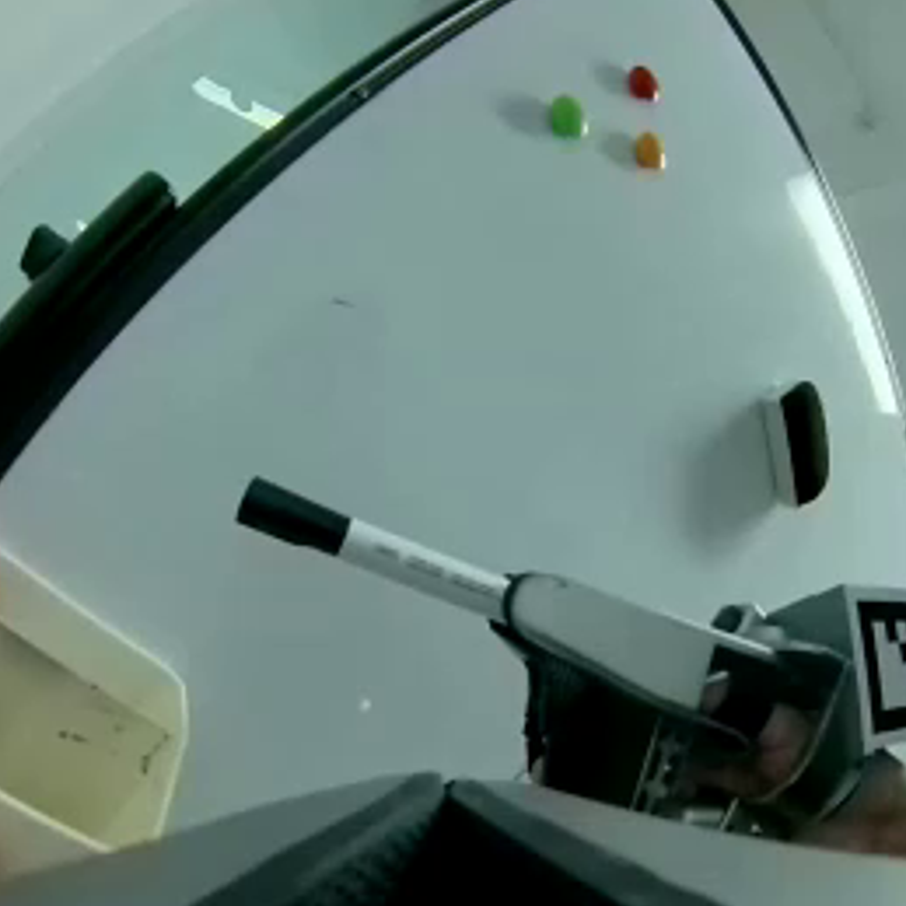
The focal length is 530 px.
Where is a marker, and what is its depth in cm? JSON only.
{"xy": [281, 515], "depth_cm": 17.4}
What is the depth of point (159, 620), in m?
0.22
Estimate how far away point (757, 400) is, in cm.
42.2
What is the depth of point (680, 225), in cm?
35.4
